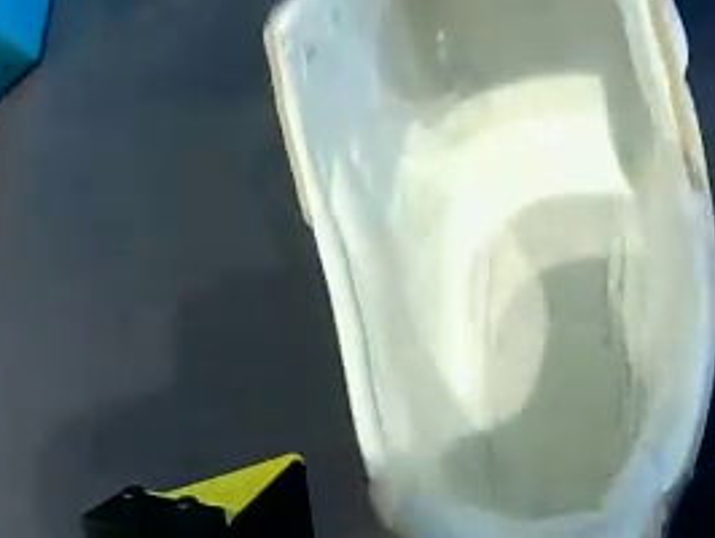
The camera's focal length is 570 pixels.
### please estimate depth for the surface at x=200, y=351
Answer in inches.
9.7 inches.

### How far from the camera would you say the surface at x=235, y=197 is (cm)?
25.0 centimetres.

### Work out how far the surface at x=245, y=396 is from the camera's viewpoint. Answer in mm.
233 millimetres.

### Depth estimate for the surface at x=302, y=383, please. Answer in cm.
22.3 centimetres.

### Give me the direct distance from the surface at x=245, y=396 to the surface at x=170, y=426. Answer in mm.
47 millimetres.

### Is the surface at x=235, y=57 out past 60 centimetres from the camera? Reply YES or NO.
NO.

